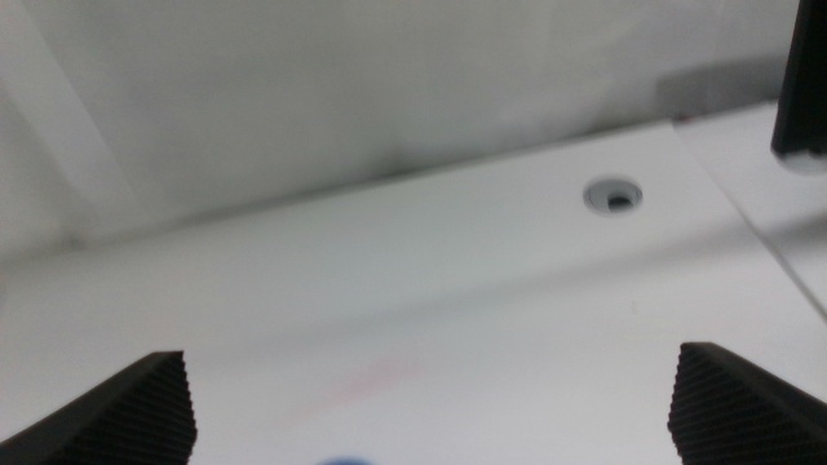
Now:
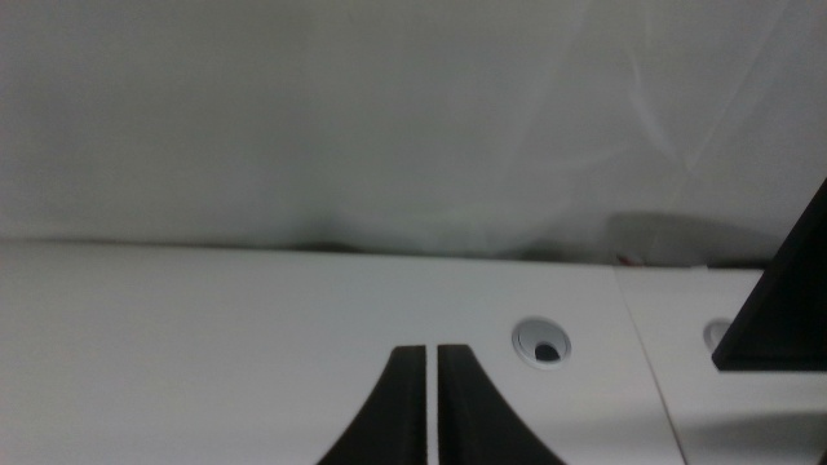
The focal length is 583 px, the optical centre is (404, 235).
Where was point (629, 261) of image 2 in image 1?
[688, 115]
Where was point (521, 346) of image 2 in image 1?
[594, 205]
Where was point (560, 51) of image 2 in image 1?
out of view
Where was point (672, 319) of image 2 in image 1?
[740, 151]
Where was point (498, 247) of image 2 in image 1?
[556, 137]
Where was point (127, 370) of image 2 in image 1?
[260, 293]
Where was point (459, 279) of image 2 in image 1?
[524, 168]
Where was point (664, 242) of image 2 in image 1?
[719, 91]
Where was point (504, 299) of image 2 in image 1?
[570, 172]
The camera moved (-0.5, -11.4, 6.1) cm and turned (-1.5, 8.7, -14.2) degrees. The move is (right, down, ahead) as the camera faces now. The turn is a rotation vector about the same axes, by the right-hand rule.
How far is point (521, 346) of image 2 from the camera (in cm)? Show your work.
In image 1: (594, 205)
Lens distortion: small
Without the rotation = (594, 205) rotated by (1.5, -8.7, 14.2) degrees = (504, 226)
Parallax in y = 226 - 346 = -120 px
Pixels from centre = 226 - 235 = -9 px
Depth = (focal length * move down - pixels from centre * move ahead) / parallax = (583 * (-11.4) - (-9) * 6.1) / (-120) = (-6646.2 - (-54.9)) / (-120) = -6591.3 / (-120) = 54.9 cm
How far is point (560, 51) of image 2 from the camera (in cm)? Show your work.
In image 1: out of view, so can't triangulate
Estimated depth ≈ 48.9 cm
